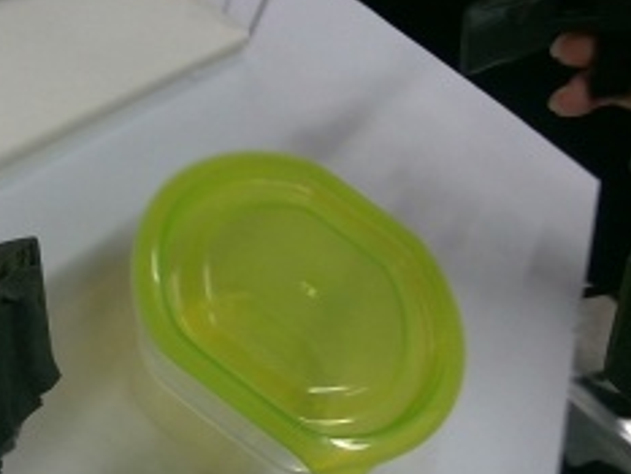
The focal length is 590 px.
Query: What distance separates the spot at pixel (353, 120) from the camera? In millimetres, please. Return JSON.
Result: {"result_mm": 371}
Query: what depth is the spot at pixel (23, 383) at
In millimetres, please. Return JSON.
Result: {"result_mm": 78}
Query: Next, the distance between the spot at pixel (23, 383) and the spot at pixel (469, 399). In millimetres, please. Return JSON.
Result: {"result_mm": 220}
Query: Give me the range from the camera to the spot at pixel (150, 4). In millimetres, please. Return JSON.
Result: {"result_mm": 320}
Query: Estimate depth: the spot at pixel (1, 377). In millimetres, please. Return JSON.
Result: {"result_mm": 73}
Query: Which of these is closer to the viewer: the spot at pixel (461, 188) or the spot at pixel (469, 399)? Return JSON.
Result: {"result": "spot at pixel (469, 399)"}
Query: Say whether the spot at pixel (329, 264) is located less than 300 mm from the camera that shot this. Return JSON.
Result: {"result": true}
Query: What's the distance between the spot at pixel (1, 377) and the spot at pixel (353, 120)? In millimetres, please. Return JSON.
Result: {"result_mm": 318}
